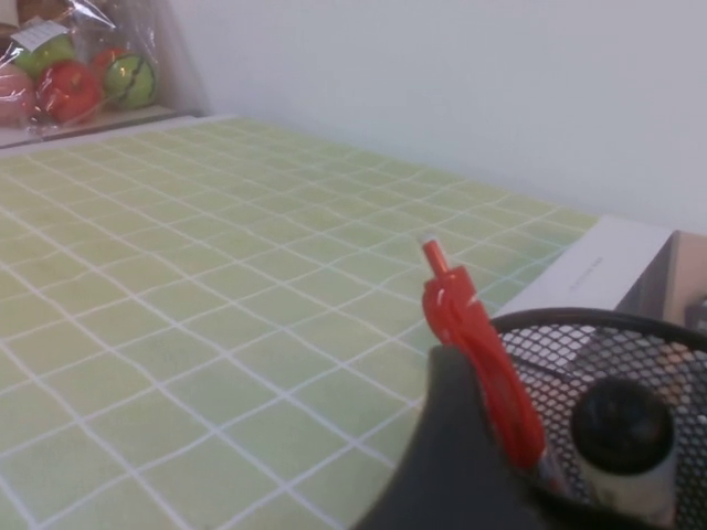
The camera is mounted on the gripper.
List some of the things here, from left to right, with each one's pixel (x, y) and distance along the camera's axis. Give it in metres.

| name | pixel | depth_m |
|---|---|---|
| green fruit | [60, 48] | 0.908 |
| clear plastic bag | [63, 63] | 0.894 |
| red apple | [67, 91] | 0.875 |
| red apple | [105, 59] | 0.949 |
| green fruit | [129, 82] | 0.961 |
| white box | [621, 265] | 0.414 |

